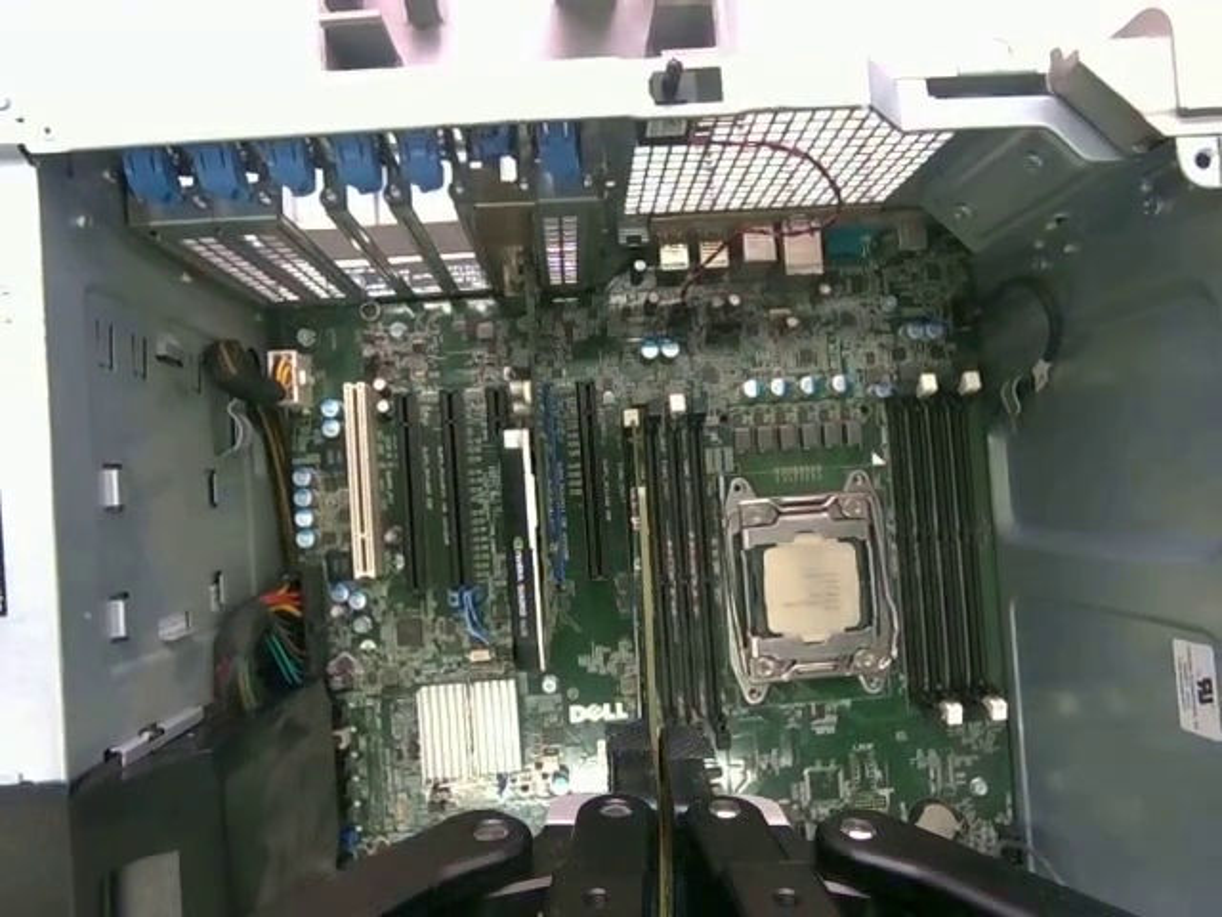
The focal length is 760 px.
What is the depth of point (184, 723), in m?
0.24
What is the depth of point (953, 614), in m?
0.35
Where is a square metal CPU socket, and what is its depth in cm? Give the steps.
Position in the image: (808, 591)
Edge pixels: (800, 496), (816, 676)
Span in the image = sqrt((816 - 800)**2 + (676 - 496)**2) = 181 px
Physical span ~ 8.3 cm
Depth = focal length * physical span / span in the image = 760 * 8.3 / 181 = 34.9 cm
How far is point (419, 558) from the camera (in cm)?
33.7
